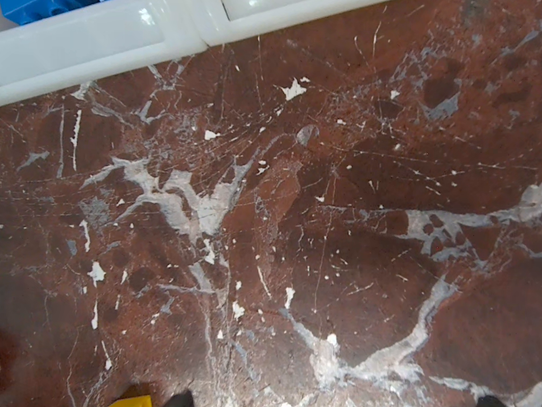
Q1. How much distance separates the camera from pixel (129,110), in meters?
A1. 0.227 meters.

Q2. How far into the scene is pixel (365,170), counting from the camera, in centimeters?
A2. 18.9 centimeters.

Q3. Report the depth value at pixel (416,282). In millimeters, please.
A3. 181 millimeters.

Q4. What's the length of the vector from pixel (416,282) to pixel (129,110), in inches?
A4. 6.9 inches.

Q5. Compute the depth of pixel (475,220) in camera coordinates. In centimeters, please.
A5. 17.3 centimeters.

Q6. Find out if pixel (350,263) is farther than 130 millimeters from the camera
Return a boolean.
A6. True

